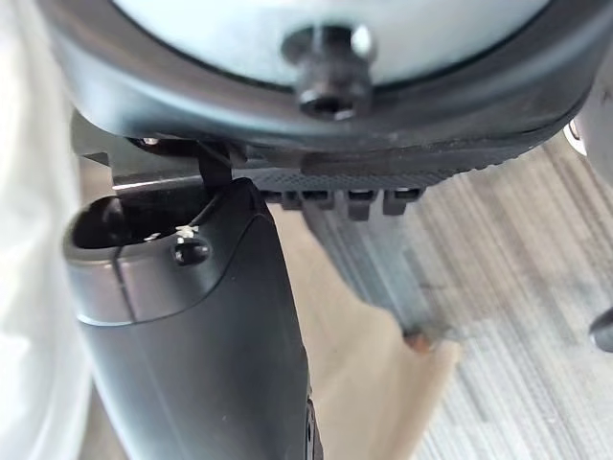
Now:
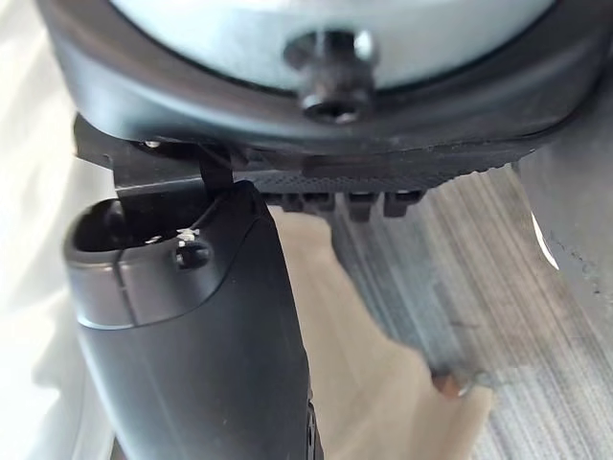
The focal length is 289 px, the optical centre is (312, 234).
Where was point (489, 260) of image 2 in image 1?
[453, 224]
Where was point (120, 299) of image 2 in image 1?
moved
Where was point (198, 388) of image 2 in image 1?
moved
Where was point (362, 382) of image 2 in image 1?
[337, 341]
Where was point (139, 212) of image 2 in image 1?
on the gripper
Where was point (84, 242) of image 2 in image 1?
on the gripper
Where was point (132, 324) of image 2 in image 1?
moved
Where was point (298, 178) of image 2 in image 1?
on the gripper
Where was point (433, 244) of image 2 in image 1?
hidden
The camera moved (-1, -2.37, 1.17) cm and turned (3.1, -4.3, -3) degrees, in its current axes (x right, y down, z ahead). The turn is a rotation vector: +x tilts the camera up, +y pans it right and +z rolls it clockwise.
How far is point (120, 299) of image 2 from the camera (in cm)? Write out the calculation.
In image 1: it moved, so can't triangulate
Depth ≈ 4.8 cm
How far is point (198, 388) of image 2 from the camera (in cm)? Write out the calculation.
In image 1: it moved, so can't triangulate
Depth ≈ 5.4 cm
